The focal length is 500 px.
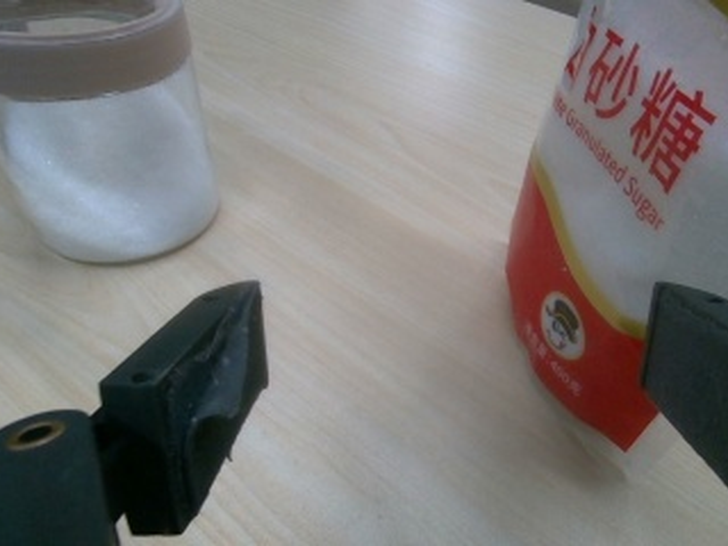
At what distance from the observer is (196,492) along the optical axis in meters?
0.07

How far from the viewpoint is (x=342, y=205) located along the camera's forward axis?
0.26m

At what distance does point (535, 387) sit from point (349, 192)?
14.0 centimetres

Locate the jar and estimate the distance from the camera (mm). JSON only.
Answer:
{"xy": [98, 149], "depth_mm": 184}

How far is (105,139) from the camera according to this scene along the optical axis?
0.18 metres

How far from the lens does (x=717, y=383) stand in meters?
0.07

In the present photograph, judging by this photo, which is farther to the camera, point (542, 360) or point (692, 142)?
point (542, 360)

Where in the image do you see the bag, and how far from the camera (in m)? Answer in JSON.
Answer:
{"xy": [681, 171], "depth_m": 0.105}

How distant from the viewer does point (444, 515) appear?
0.15 metres

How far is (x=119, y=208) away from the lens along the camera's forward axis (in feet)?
0.67

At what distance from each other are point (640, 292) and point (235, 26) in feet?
1.32

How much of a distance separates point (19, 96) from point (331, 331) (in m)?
0.13

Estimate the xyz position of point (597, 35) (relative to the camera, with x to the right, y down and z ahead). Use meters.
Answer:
(0.065, -0.066, 0.131)

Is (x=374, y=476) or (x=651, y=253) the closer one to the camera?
(x=651, y=253)

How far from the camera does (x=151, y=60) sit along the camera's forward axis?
0.568 feet

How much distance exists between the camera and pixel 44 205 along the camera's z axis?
0.661 feet

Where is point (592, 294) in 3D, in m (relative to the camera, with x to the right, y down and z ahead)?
(0.066, 0.006, 0.138)

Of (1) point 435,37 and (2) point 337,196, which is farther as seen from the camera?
(1) point 435,37

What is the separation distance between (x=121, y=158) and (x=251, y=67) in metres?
0.21
